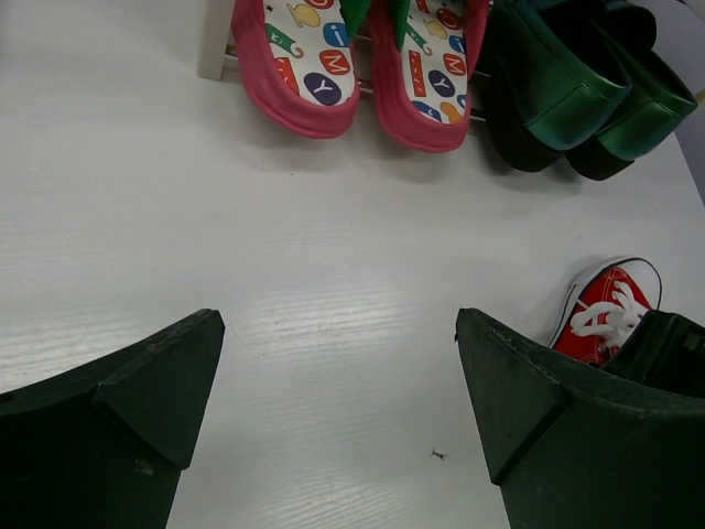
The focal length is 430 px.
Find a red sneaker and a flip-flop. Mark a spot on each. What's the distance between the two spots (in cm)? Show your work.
Red sneaker: pixel (610, 297), depth ≈ 39.0 cm
Flip-flop: pixel (426, 43), depth ≈ 35.3 cm
Offset in the image plane ≈ 27.4 cm
Depth offset = 39.0 - 35.3 = 3.7 cm
Distance = sqrt(offset in the image plane^2 + depth offset^2) = sqrt(27.4^2 + 3.7^2) = 27.6 cm
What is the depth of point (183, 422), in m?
0.118
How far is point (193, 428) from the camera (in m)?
0.125
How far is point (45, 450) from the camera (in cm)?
6.7
